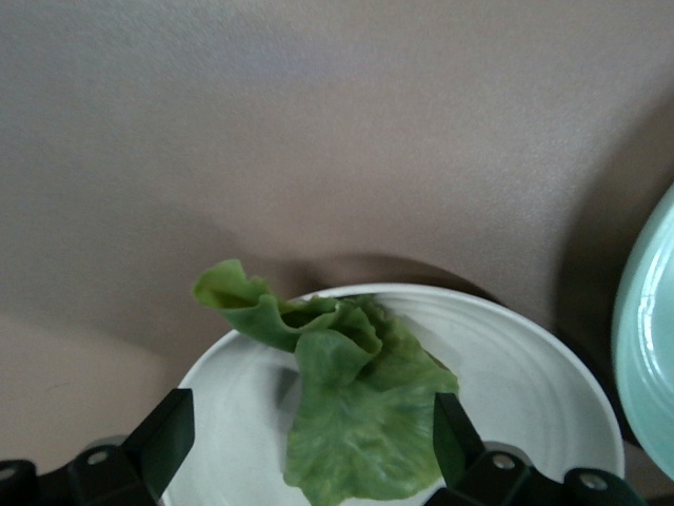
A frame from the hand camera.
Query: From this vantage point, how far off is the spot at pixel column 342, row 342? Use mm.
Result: The spot at pixel column 342, row 342 sits about 140 millimeters away.
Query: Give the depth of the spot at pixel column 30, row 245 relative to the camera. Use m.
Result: Approximately 0.175 meters.
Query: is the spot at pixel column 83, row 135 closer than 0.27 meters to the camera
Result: yep
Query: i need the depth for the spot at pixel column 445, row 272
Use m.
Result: Close to 0.169 meters.
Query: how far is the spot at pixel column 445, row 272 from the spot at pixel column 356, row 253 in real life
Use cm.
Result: Looks like 3.8 centimeters.
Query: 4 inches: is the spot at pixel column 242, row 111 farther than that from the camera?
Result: yep
